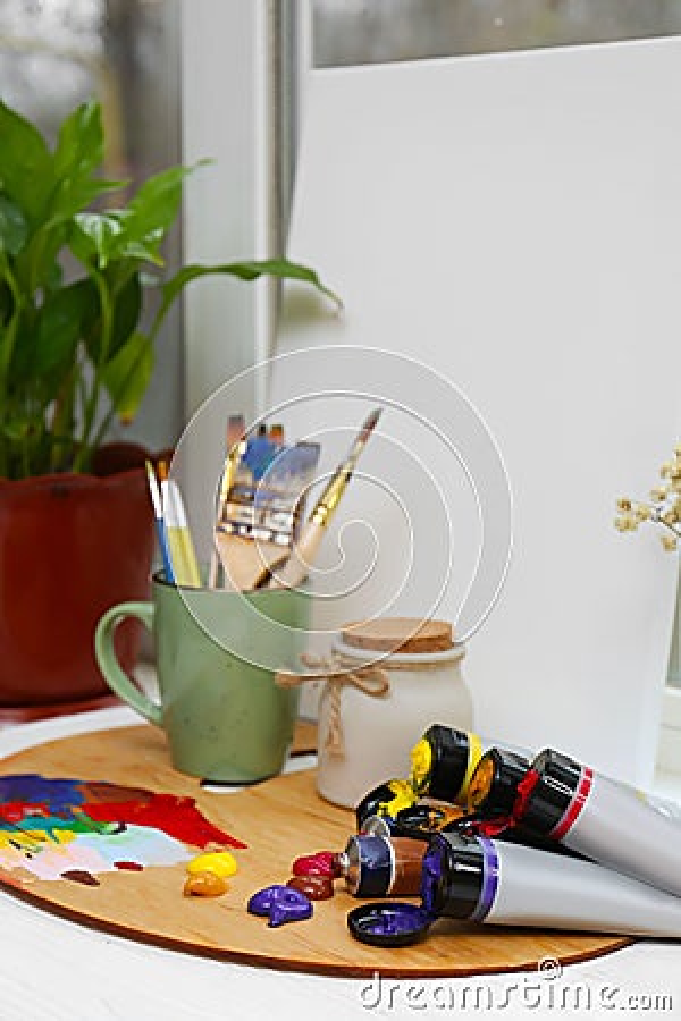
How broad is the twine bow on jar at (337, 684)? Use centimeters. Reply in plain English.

The span of the twine bow on jar at (337, 684) from edge to edge is 5.2 cm.

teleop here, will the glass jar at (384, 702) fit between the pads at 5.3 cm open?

No.

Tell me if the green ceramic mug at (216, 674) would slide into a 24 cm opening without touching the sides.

Yes.

